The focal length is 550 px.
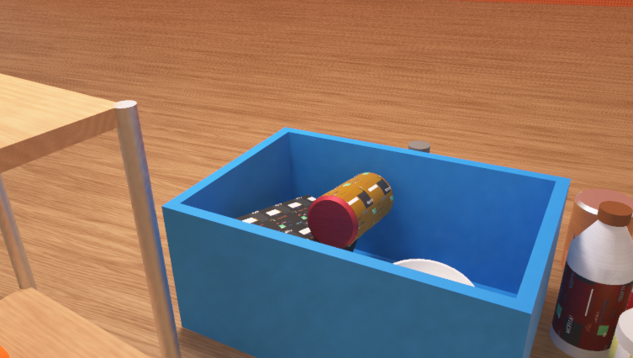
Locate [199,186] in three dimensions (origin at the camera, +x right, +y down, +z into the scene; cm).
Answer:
(-13.5, 0.9, 63.1)

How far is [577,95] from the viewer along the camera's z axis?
4.657 feet

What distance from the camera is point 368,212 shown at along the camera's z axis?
0.651m

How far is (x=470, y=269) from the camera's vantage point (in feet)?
2.389

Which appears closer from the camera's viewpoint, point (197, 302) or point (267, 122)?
point (197, 302)

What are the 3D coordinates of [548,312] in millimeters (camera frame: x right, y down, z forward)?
(286, 164, 684)

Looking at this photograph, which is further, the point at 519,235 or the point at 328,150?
the point at 328,150

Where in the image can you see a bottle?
(596, 285)

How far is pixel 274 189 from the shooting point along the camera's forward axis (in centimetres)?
77.6

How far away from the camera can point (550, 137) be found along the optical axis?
117.8 centimetres

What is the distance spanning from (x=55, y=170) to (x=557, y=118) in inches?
43.11

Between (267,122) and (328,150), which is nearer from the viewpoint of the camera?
(328,150)

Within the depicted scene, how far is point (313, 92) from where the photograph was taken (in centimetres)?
148.7

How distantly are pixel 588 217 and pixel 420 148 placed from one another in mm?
224

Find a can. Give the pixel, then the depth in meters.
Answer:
(350, 210), 0.623 meters

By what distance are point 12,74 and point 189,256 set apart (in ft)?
4.785

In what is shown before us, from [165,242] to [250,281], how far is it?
0.312 metres

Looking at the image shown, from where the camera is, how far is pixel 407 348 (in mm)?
505

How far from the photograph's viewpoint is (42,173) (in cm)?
106.7
